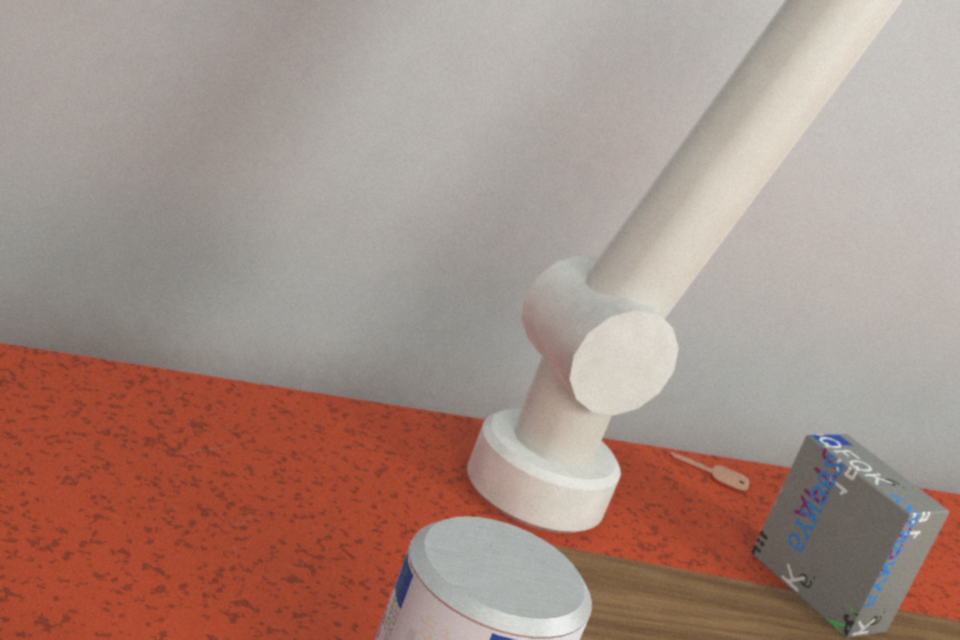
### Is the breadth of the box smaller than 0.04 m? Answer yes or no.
no

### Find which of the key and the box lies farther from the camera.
the key

